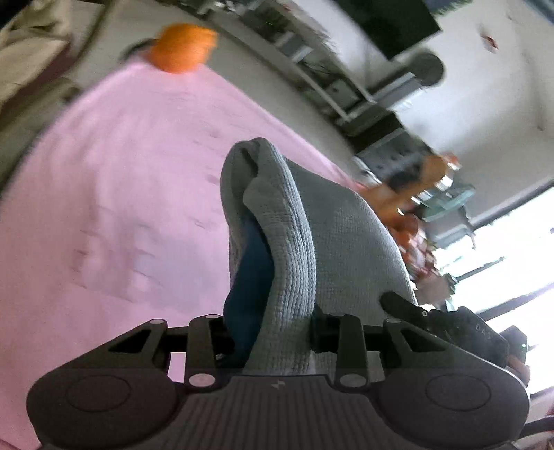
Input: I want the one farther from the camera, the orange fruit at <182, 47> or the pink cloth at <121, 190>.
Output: the orange fruit
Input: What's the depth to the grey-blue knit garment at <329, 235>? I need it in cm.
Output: 15.9 cm
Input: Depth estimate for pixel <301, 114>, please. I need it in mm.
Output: 1826 mm
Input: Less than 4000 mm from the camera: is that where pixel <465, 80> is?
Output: yes
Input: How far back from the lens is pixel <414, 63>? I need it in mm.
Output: 1710 mm
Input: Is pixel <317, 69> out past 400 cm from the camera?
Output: no
